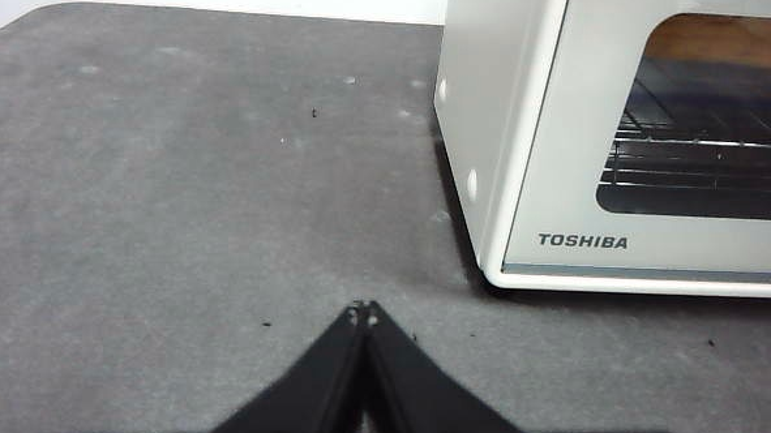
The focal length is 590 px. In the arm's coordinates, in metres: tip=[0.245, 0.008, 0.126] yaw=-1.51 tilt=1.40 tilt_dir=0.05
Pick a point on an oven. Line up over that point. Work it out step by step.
Oven: at (549, 84)
Going straight down, the gripper lands: below the picture
Offset right in the picture ≈ 0.069 m
Offset up in the picture ≈ 0.126 m
Picture right, in the arm's axes = (cos(yaw), sin(yaw)) = (cos(-1.51), sin(-1.51)) = (0.061, -0.998)
Picture up, in the arm's axes = (-sin(yaw), cos(yaw)) = (0.998, 0.061)
Move = offset right × picture right + offset up × picture up = 0.069 × (0.061, -0.998) + 0.126 × (0.998, 0.061) = (0.130, -0.061) m
New position = tip + move = (0.245, 0.008) + (0.130, -0.061) = (0.375, -0.053) m
Distance to move = √(0.130² + (-0.061)²) = 0.144 m
Already lined up (within 0.02 m)? 0.144 ≥ 0.02, so no
